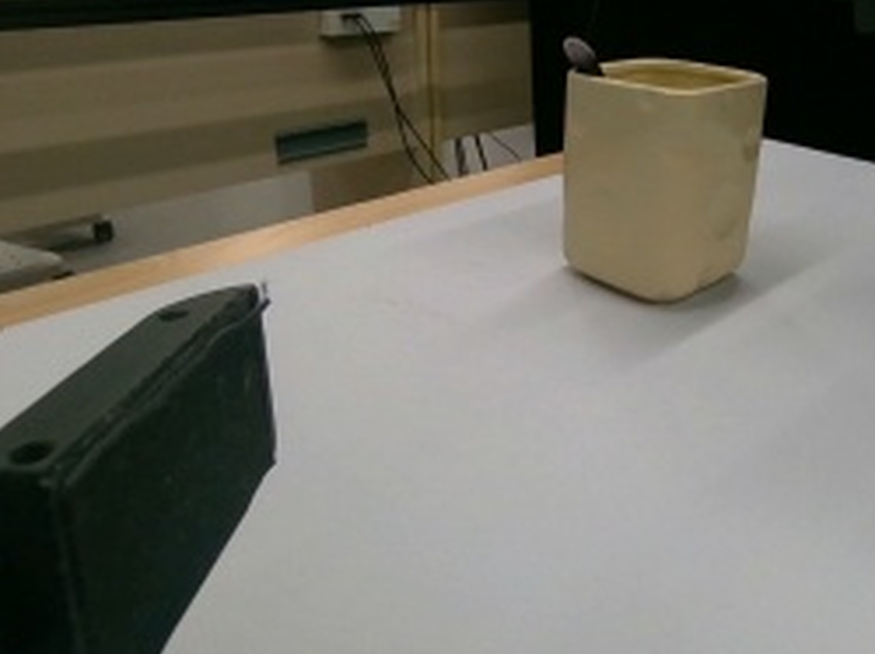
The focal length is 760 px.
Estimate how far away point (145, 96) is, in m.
1.334
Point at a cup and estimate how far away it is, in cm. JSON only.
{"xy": [666, 120], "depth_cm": 34.4}
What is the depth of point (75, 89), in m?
1.253
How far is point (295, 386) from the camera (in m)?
0.316
